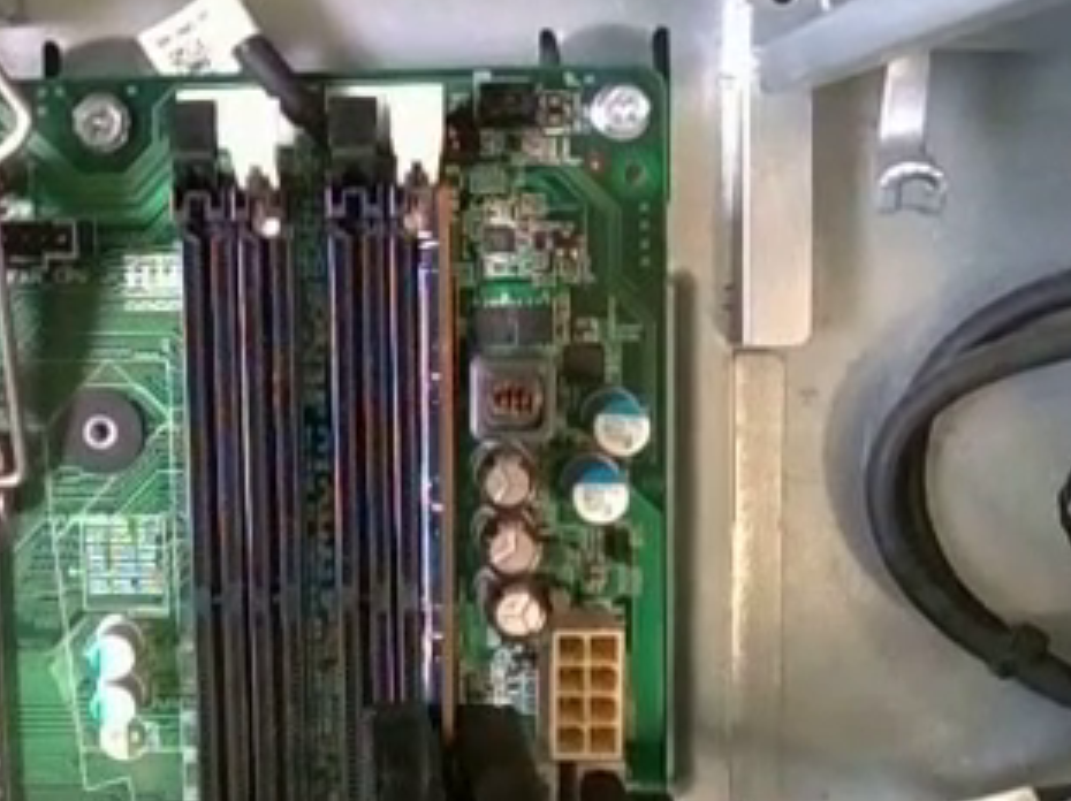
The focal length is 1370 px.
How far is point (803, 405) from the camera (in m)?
0.208
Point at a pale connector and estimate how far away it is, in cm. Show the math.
Position in the image: (582, 692)
Edges: (587, 626), (587, 764)
Span in pixels = 764 - 626 = 138 px
Actual span ≈ 1.9 cm
Distance = focal length · actual span / span in pixels = 1370 · 1.9 / 138 = 18.9 cm
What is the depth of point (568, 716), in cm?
18.9
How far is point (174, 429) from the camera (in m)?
0.195
